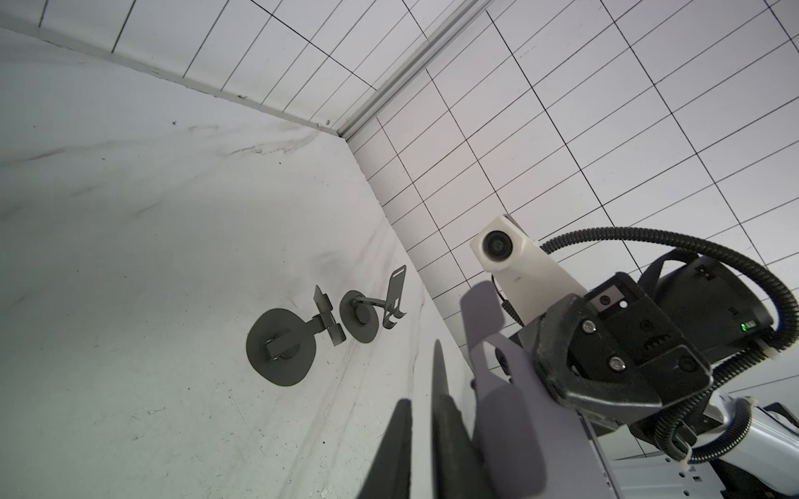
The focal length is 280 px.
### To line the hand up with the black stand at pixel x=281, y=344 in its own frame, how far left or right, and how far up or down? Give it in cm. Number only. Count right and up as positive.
-14.4, -13.5

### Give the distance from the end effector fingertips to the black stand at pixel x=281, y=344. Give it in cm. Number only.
25.9

